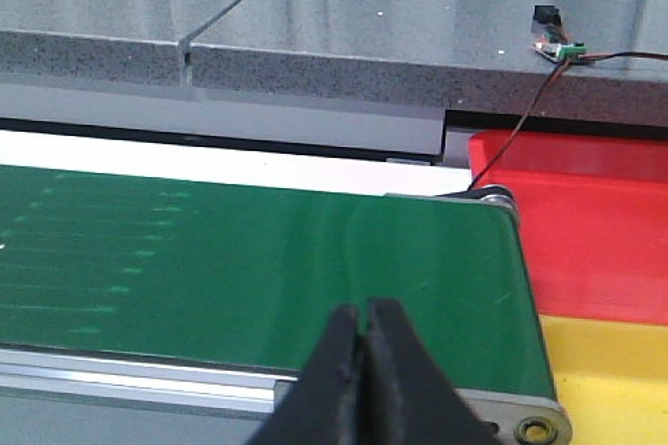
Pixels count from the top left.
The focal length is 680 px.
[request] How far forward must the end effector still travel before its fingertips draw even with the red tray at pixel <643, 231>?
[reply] About 0.368 m.
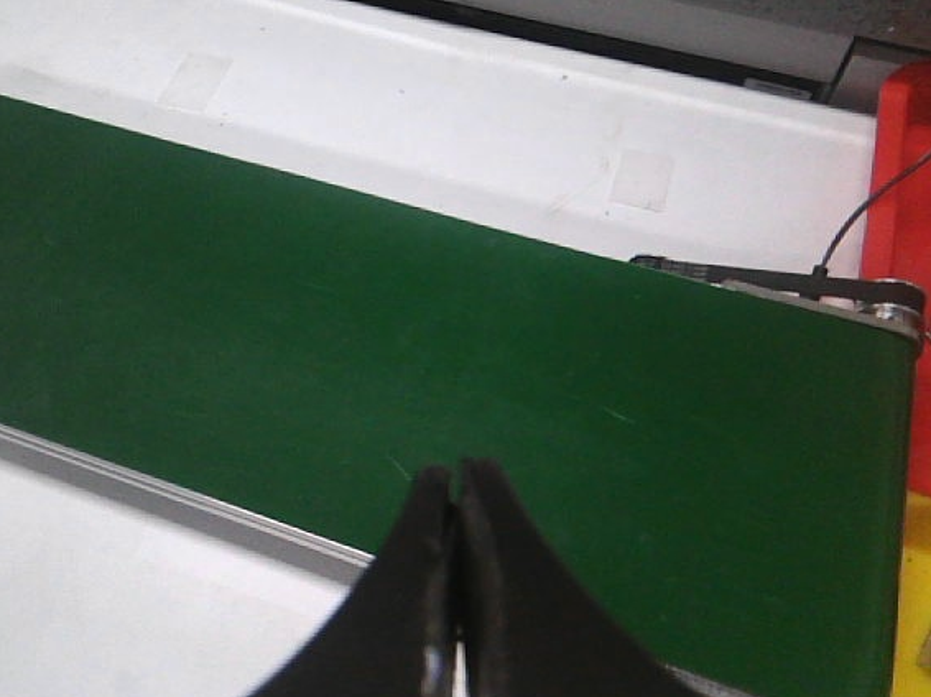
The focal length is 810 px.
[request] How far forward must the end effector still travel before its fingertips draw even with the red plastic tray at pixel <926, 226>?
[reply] About 0.315 m.
